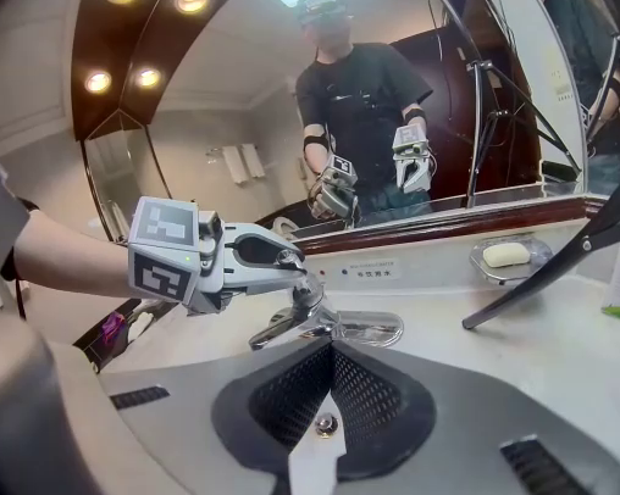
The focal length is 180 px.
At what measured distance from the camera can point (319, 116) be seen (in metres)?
0.692

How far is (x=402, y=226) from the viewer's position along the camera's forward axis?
0.254 m

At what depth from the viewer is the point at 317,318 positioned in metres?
0.270

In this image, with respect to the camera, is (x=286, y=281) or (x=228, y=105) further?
(x=228, y=105)

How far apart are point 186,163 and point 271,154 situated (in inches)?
34.98

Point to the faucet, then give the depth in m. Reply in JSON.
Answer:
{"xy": [339, 322], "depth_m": 0.299}

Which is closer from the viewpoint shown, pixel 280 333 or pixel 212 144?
pixel 280 333

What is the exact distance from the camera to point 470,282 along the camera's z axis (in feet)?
0.744

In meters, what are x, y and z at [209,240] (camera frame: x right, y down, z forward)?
(-0.110, -0.007, 0.192)

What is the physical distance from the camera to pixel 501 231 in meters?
0.171

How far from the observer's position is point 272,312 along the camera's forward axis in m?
0.422

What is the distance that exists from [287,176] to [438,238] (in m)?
1.908

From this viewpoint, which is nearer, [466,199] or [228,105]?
[466,199]

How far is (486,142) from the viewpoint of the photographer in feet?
0.847

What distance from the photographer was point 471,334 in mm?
172

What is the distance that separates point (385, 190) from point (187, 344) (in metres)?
0.903

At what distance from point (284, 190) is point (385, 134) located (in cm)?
152.2

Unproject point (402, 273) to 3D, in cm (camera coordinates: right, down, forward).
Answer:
(15.5, 4.6, 28.8)
